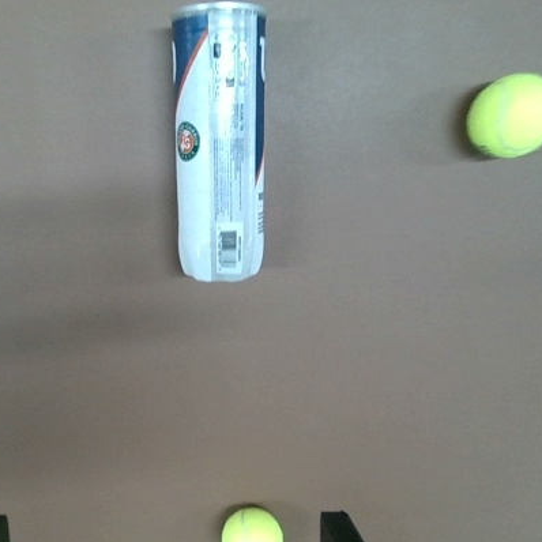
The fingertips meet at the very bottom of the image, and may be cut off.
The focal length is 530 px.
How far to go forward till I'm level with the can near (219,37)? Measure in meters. Approximately 0.25 meters
